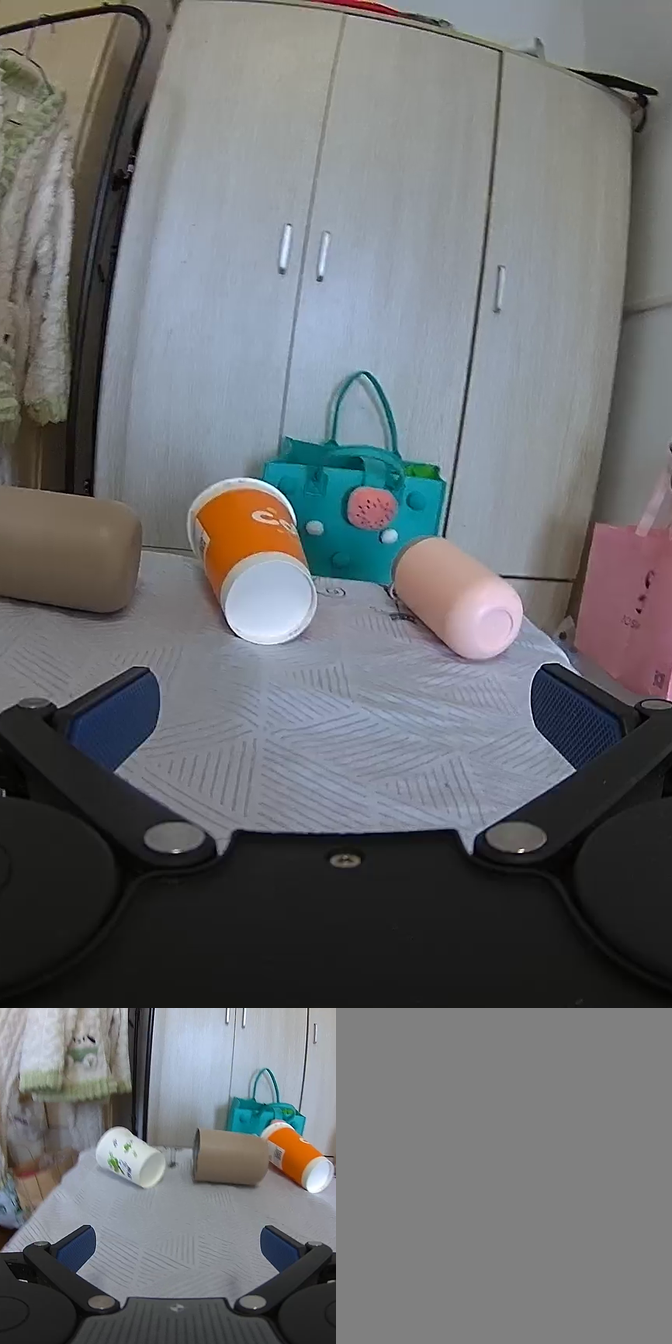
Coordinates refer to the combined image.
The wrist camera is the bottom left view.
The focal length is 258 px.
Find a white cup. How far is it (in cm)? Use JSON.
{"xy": [130, 1161], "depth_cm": 32.8}
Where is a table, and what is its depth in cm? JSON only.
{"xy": [172, 1223], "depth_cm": 27.3}
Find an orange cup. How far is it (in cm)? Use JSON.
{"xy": [298, 1160], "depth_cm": 37.4}
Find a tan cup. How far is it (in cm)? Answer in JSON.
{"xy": [231, 1161], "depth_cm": 34.4}
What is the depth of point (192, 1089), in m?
1.028
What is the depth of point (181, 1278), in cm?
19.9
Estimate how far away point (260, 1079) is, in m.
1.010
